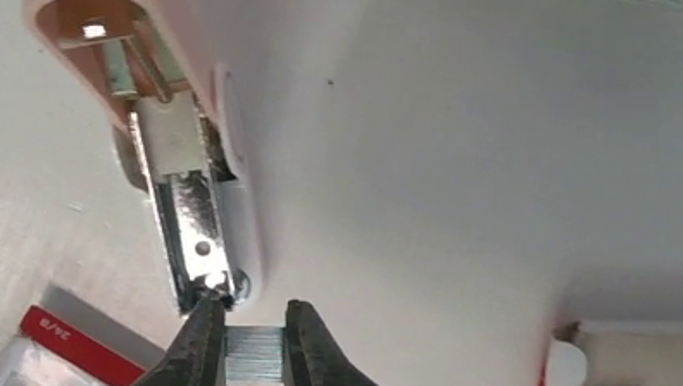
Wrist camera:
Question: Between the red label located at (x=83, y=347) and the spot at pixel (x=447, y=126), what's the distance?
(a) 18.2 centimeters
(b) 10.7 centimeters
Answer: b

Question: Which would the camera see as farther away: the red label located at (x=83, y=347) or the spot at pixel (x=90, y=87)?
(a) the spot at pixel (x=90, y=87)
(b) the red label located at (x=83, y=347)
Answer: b

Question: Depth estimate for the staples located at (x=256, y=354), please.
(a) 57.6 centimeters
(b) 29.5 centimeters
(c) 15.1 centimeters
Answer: c

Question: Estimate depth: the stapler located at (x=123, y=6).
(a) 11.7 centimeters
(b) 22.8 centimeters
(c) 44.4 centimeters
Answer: a

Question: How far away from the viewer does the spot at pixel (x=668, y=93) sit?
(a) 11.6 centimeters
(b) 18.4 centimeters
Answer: b

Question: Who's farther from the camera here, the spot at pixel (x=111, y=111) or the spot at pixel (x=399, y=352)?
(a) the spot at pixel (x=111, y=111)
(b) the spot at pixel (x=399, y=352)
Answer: b

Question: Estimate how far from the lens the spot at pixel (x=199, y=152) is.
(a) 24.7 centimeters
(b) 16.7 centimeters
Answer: b

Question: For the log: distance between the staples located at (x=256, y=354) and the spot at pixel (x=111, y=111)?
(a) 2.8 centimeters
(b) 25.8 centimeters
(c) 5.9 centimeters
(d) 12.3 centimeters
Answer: c

